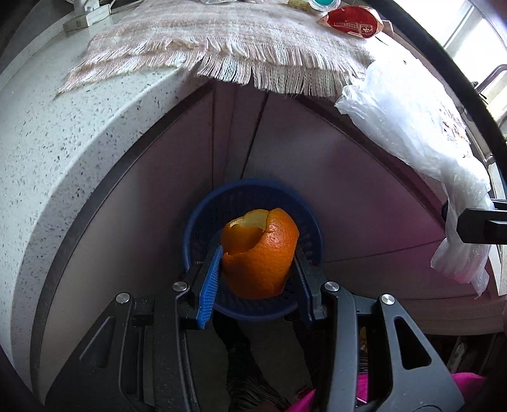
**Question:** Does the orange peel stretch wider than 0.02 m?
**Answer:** Yes

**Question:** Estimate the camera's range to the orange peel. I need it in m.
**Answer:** Approx. 0.095 m

